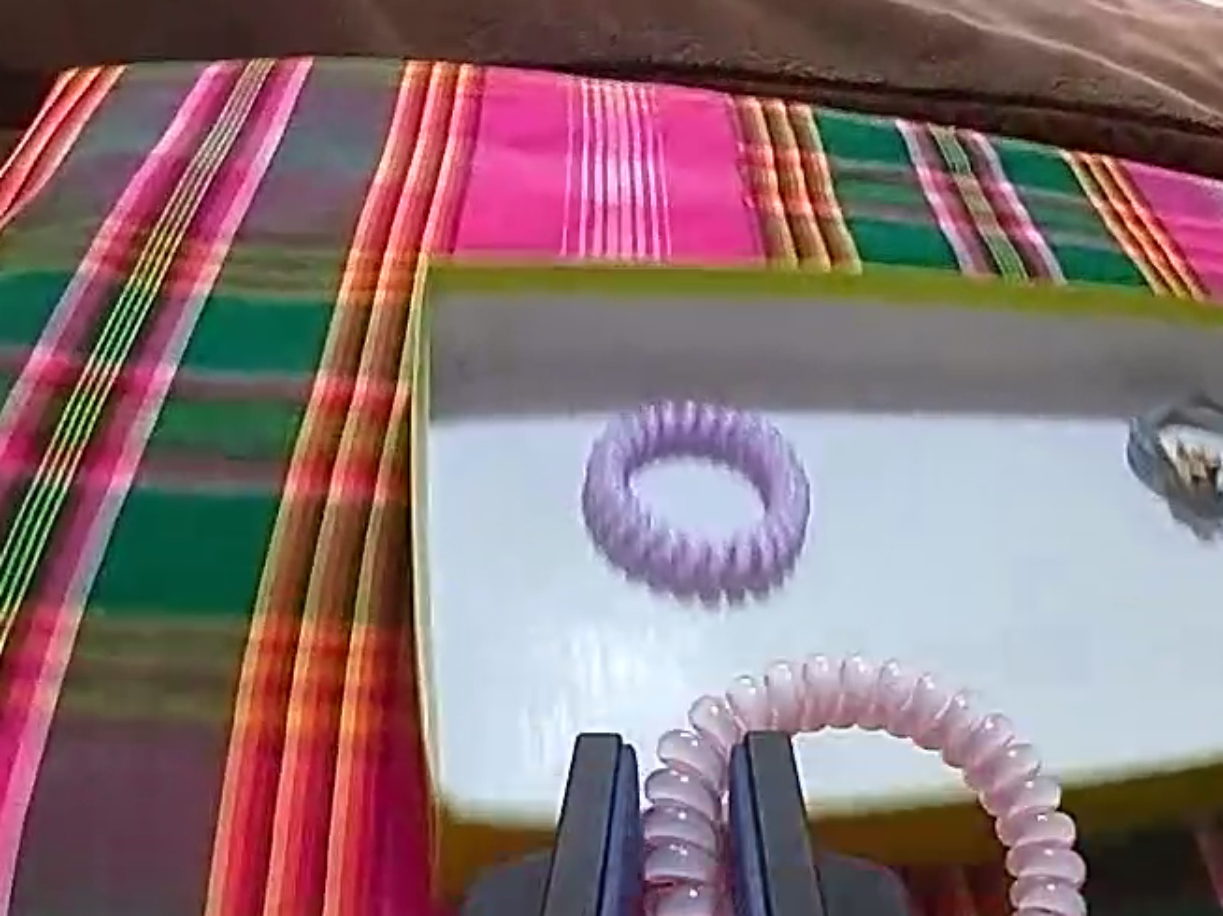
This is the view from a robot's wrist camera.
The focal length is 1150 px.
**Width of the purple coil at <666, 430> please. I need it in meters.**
0.051

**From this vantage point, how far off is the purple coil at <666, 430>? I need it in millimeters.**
275

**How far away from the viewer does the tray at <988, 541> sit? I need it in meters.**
0.275

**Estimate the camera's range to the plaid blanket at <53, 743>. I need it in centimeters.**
19.0

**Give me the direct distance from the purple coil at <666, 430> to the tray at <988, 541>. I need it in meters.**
0.083

